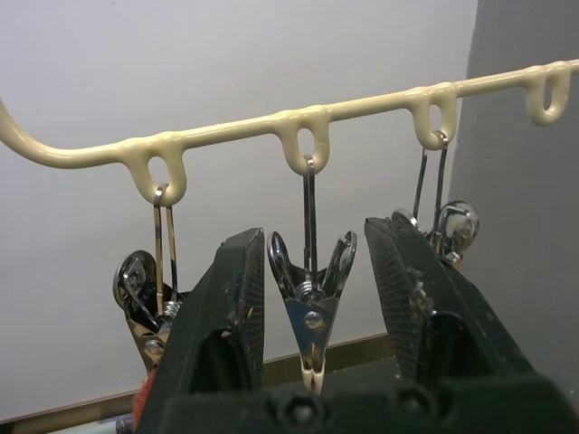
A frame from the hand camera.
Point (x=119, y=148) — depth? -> Around 0.122 m.
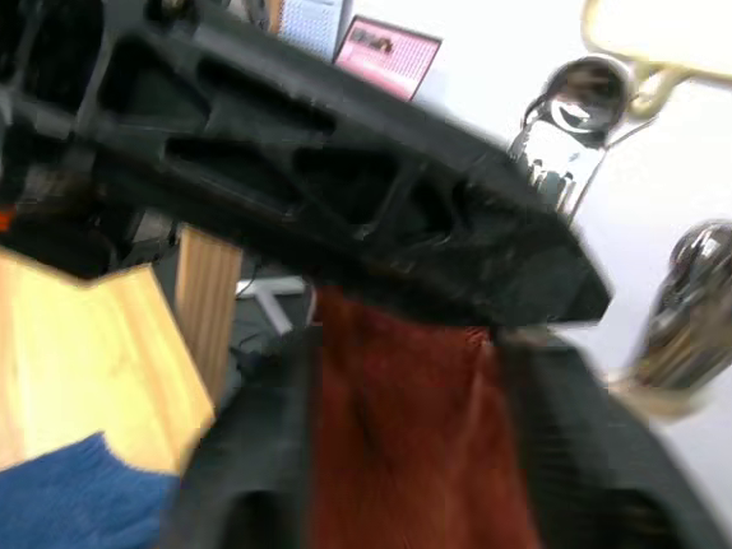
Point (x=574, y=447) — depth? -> Around 0.064 m.
